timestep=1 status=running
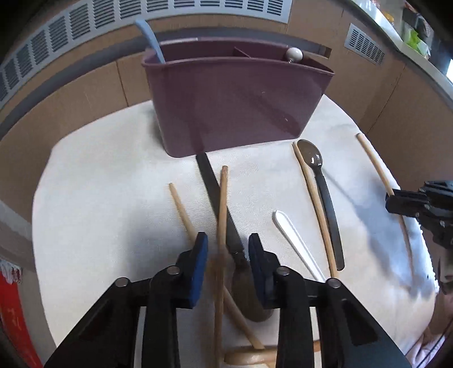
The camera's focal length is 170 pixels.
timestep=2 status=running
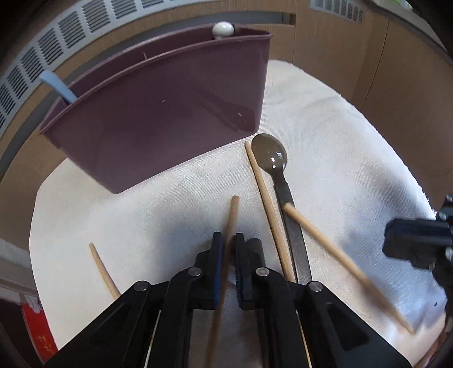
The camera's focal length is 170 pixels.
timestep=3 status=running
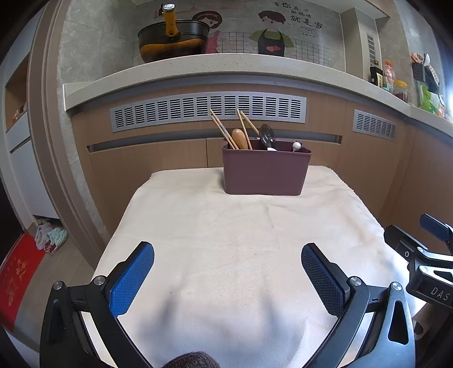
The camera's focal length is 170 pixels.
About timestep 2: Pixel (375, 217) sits 12.0 centimetres from the camera.
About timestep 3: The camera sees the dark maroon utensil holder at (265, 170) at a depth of 34.6 centimetres.
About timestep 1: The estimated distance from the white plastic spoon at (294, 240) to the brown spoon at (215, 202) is 7.9 centimetres.
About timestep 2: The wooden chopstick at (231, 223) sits 13.3 centimetres from the camera.
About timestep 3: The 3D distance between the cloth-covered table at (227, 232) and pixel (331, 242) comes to 18.5 centimetres.
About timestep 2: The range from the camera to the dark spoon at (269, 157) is 15.6 centimetres.
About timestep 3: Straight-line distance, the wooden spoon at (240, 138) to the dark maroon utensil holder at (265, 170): 9.7 centimetres.
